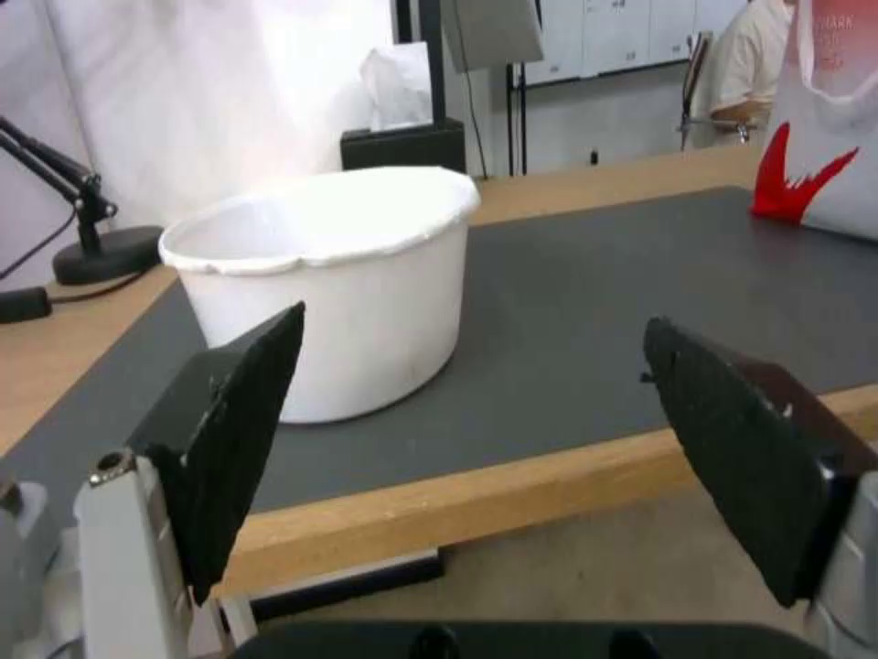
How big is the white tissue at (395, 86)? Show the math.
True span ~ 10.1 cm
Edge pixels: (367, 90), (428, 82)
Apparent span = sqrt((428 - 367)**2 + (90 - 82)**2) = 62 px
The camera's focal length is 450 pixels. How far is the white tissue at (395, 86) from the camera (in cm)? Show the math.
Distance = focal length * true span / apparent span = 450 * 10.1 / 62 = 73.3 cm
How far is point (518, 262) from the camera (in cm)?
50.7
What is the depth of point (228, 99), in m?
0.761
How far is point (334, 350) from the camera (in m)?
0.279
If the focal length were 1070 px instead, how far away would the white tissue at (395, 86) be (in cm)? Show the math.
Distance = focal length * true span / apparent span = 1070 * 10.1 / 62 = 174.3 cm
